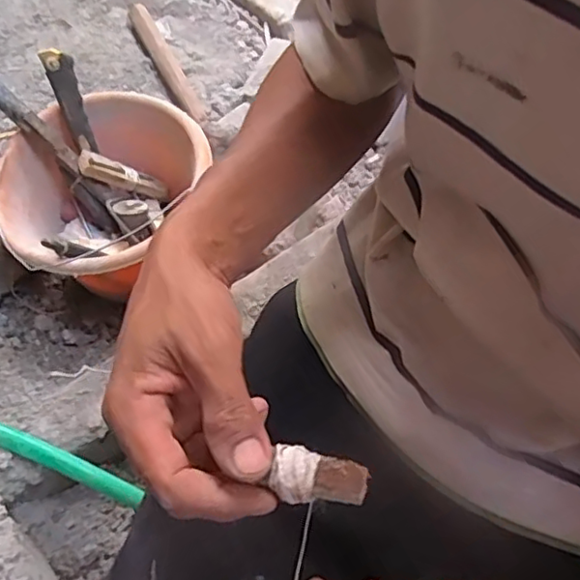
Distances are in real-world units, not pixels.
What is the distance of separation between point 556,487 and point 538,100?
0.808ft

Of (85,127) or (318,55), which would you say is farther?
(85,127)

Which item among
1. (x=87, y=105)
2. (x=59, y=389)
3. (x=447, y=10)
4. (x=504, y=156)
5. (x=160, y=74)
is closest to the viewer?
(x=447, y=10)

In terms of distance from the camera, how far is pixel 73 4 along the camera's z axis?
100.7 centimetres

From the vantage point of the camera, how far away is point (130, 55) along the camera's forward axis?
987 mm

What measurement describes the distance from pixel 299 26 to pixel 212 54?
693 mm

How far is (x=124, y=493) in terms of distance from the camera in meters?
0.602

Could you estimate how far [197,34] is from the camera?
42.30 inches

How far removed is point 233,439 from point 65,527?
1.536ft

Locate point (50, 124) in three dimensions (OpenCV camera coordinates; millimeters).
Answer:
(-282, -196, 724)

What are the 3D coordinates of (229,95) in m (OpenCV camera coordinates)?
(-0.097, -0.314, 0.989)

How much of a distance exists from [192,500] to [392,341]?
204 millimetres

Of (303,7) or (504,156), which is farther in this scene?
(303,7)

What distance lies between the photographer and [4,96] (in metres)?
0.686

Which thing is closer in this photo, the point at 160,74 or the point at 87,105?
the point at 87,105

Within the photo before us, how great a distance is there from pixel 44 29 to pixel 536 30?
92.6 centimetres

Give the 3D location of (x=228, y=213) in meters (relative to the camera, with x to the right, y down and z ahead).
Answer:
(-0.036, -0.044, 0.355)

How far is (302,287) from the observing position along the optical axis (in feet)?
1.621

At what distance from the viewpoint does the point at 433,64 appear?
300mm

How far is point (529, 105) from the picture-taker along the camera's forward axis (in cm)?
27.3

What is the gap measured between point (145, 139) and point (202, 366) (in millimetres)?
573

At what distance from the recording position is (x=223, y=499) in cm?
26.9

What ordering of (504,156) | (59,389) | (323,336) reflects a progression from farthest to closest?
(59,389), (323,336), (504,156)
